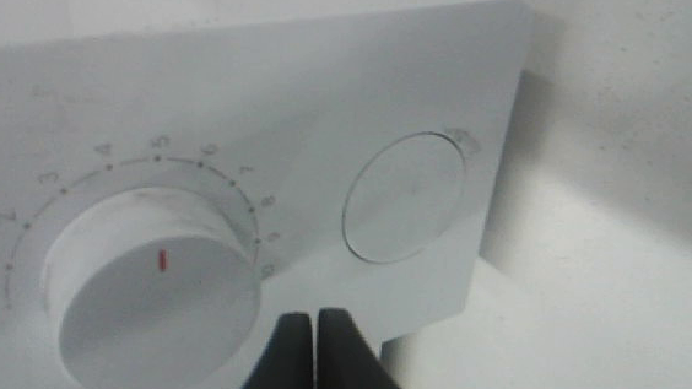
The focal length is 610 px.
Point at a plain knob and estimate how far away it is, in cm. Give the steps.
Pixel: (161, 306)
Opposite edges: (53, 321), (250, 262)
Size in the image = √((250 − 53)² + (321 − 262)²) = 206 px
True size ≈ 3.3 cm
Depth = focal length × true size ÷ size in the image = 610 × 3.3 ÷ 206 = 9.8 cm
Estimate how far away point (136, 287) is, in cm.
10.0
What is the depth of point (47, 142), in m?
0.096
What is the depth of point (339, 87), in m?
0.119
